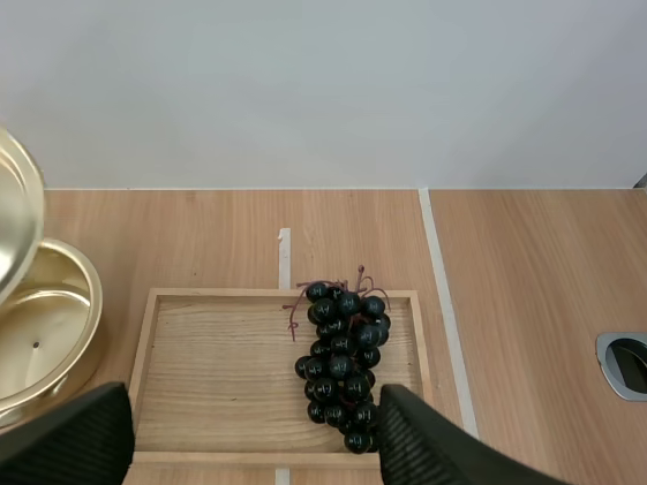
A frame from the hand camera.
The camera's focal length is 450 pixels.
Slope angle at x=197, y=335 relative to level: 0°
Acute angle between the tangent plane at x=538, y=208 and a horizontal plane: 0°
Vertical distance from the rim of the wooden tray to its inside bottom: 1.6 centimeters
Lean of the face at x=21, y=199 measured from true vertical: 73°
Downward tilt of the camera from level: 55°
